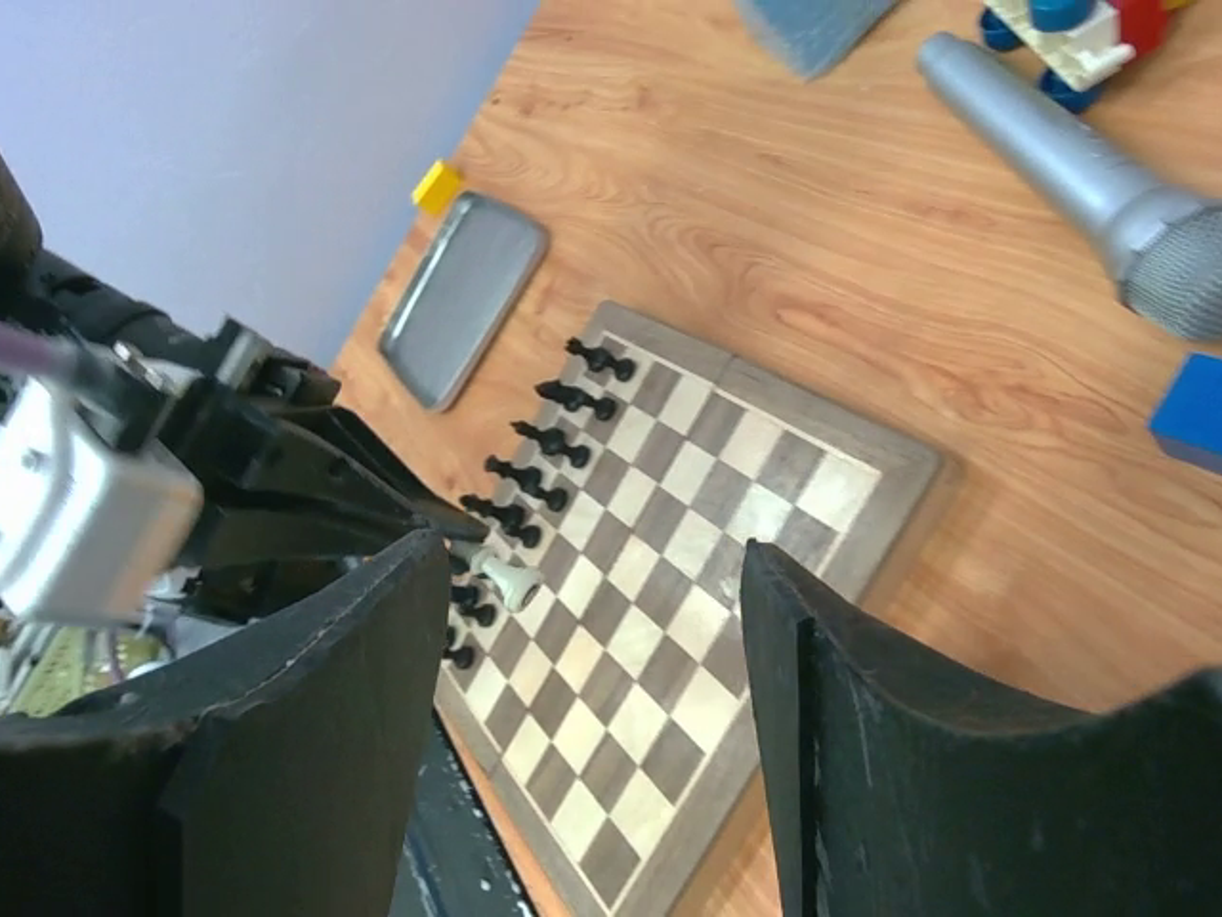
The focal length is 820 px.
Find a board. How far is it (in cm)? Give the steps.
Pixel: (594, 707)
Opposite edges: (510, 815), (778, 379)
Span in pixels = sqrt((778 - 510)**2 + (815 - 379)**2) = 512 px
True span ~ 28.6 cm
Depth = focal length * true span / span in pixels = 820 * 28.6 / 512 = 45.8 cm
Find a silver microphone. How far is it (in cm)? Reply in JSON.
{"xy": [1190, 262], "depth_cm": 29.3}
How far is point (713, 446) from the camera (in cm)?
45.1
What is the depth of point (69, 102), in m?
0.729
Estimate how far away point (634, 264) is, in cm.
60.1
